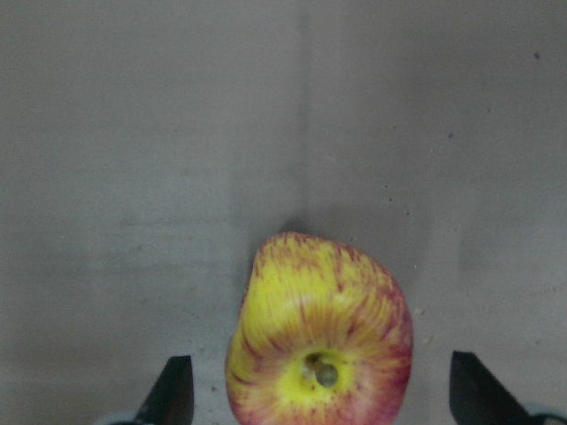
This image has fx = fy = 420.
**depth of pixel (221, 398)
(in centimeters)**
19 centimeters, roughly.

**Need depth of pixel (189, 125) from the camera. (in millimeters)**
The depth is 180 millimeters.

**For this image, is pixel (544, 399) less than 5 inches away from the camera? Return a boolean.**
false

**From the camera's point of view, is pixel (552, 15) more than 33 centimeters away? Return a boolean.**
false

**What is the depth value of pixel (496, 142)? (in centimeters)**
Depth: 18 centimeters.

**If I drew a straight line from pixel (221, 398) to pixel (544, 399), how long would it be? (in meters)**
Just about 0.15 meters.

